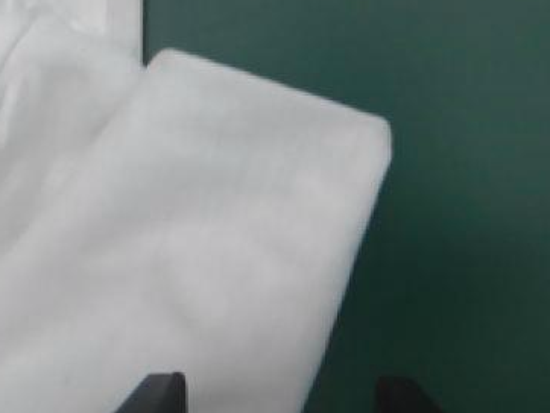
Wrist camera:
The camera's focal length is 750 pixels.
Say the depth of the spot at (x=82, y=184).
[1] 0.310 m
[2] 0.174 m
2
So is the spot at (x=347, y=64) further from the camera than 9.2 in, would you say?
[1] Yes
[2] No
2
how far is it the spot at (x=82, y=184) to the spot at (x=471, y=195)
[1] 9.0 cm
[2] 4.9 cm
1
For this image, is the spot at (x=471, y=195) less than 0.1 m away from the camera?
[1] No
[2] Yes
1
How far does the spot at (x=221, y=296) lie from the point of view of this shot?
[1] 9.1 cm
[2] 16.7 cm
2
